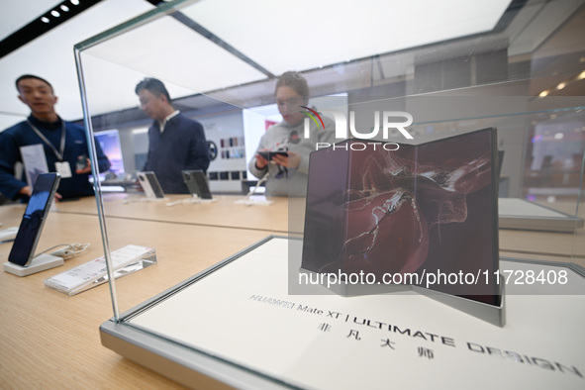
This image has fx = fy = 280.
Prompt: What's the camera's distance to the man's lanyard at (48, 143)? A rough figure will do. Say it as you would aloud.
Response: One hundred thirty-six centimetres

